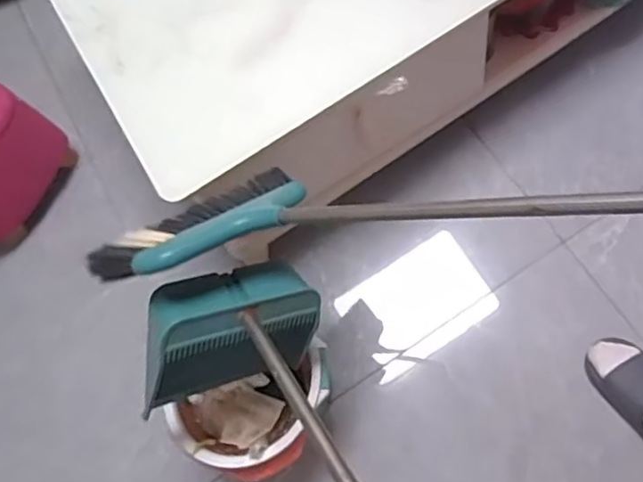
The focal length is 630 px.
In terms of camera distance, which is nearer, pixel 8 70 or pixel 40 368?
pixel 40 368

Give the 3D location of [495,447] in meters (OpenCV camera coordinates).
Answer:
(0.334, 0.386, 1.208)

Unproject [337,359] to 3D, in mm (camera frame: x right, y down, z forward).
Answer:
(41, 235, 1316)

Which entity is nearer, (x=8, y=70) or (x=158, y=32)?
(x=158, y=32)

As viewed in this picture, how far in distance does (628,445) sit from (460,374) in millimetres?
336

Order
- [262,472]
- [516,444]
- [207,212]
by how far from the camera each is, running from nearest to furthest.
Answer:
[207,212], [262,472], [516,444]

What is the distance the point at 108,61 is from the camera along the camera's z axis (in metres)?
1.057

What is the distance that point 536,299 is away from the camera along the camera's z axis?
128.5 cm

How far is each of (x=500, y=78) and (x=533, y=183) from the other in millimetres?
244

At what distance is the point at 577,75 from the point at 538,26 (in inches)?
8.87

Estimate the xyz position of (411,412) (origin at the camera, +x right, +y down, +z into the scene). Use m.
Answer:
(0.180, 0.329, 1.253)

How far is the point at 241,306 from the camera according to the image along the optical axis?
84.0 centimetres

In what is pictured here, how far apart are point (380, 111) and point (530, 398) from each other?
639mm

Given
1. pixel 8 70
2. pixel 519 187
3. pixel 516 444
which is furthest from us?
pixel 8 70

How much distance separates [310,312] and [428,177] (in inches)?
21.00

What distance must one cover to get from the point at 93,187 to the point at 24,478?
597 mm

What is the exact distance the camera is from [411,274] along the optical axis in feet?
6.202

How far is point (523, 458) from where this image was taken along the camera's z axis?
1196 millimetres

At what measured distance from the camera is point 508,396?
1.246 metres

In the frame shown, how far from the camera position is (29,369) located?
1440mm

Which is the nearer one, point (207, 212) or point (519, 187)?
point (207, 212)

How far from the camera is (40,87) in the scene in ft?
5.394

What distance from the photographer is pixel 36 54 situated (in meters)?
1.665
